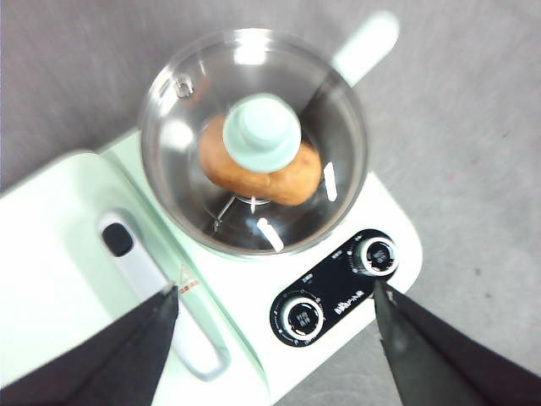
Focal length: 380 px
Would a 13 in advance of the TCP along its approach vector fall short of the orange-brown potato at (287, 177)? no
